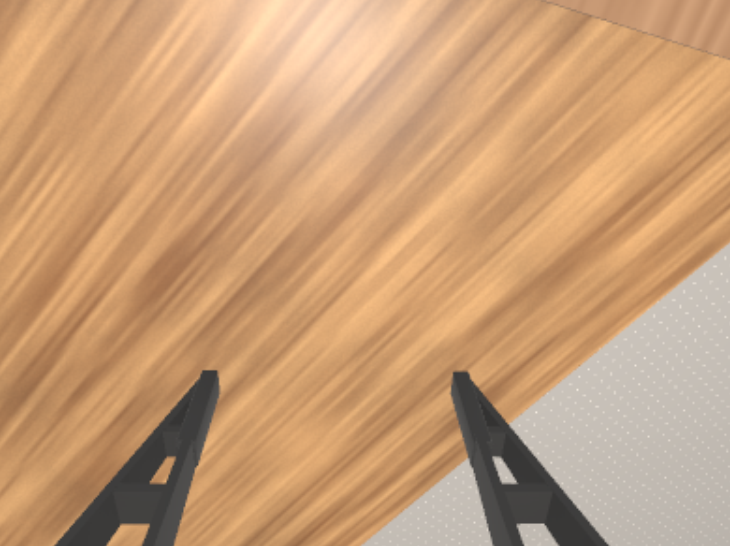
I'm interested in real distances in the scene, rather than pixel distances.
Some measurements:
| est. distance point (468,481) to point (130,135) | 45.5 inches. |
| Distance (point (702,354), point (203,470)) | 44.4 inches. |
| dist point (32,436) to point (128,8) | 6.0 inches. |
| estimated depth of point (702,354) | 42.6 inches. |
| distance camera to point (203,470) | 8.3 inches. |
